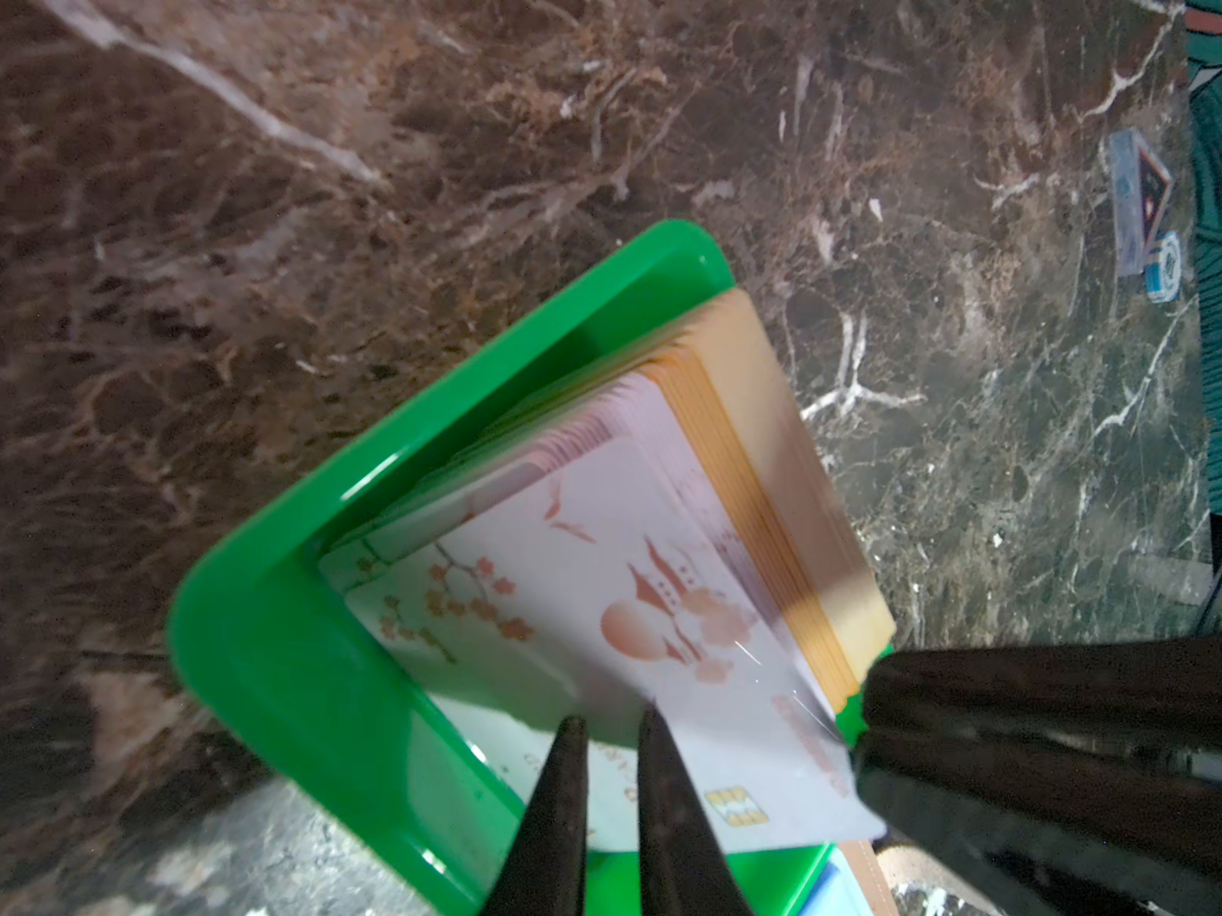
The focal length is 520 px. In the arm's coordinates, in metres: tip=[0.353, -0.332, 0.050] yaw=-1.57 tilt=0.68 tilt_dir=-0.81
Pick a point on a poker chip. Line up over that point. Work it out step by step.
Poker chip: at (1164, 268)
Spot straight below the gripper: (600, 745)
Error right in the picture ≈ 0.405 m
Error up in the picture ≈ 0.147 m
Picture right, in the arm's axes = (cos(yaw), sin(yaw)) = (cos(-1.57), sin(-1.57)) = (0.001, -1.000)
Picture up, in the arm's axes = (-sin(yaw), cos(yaw)) = (1.000, 0.001)
Move = error right × picture right + error up × picture up = 0.405 × (0.001, -1.000) + 0.147 × (1.000, 0.001) = (0.147, -0.405) m
Goal = tip + move = (0.353, -0.332) + (0.147, -0.405) = (0.500, -0.737) m
Distance to move = √(0.147² + (-0.405)²) = 0.431 m
Lined up already (within 0.02 m)? 0.431 ≥ 0.02, so no
